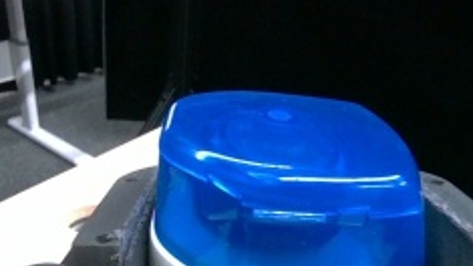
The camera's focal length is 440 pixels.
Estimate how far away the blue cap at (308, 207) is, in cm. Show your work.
True size ≈ 4.6 cm
Opposite edges: (158, 192), (421, 219)
Apparent size = √((421 − 158)² + (219 − 192)²) = 264 px
Depth = focal length × true size / apparent size = 440 × 4.6 / 264 = 7.7 cm
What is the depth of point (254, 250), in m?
0.072
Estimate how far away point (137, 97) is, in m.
1.684
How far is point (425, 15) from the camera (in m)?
1.072
